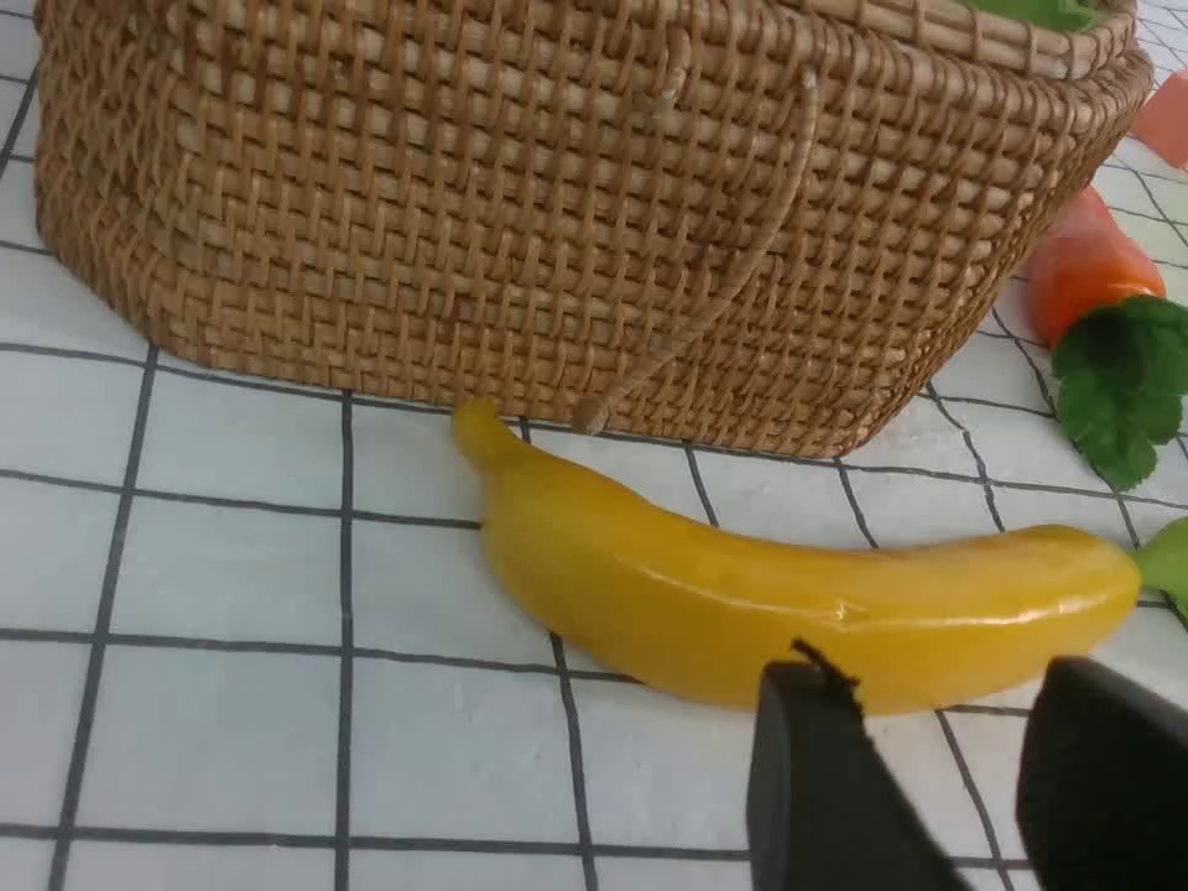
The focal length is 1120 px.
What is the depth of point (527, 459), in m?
0.256
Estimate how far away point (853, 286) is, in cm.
26.1
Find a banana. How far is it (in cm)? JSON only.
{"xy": [790, 606], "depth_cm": 22.8}
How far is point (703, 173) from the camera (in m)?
0.237
